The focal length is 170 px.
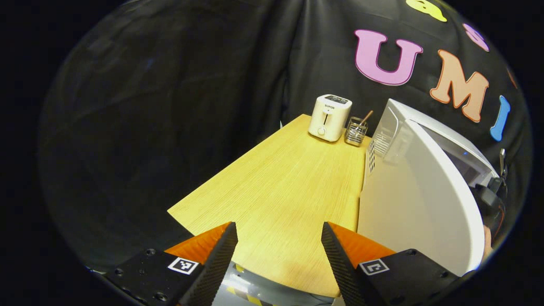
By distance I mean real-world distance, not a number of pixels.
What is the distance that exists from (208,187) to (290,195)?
0.610ft

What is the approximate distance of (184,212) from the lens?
0.28 m

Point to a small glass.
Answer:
(356, 133)

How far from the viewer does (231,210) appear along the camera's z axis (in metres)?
0.31

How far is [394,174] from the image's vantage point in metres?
0.23

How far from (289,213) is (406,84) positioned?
0.77 metres

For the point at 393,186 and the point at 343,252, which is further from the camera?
the point at 393,186

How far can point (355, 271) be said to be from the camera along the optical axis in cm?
5.9

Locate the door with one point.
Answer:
(416, 199)

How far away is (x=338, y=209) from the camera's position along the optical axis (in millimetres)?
335

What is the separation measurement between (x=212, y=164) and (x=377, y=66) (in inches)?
34.44

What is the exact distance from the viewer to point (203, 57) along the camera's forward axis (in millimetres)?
382

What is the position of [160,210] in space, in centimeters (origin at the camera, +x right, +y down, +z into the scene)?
(-39.1, 22.4, 45.5)

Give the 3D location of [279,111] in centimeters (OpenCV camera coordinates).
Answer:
(4.3, -27.0, 92.0)

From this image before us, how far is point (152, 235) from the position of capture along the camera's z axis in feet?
1.45

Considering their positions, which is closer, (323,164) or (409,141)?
(409,141)

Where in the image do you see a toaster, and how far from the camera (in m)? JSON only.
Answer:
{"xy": [330, 116], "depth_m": 0.558}

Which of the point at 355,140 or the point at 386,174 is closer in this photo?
the point at 386,174

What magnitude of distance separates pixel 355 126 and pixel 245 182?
50.3 cm

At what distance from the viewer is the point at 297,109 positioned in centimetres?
88.0
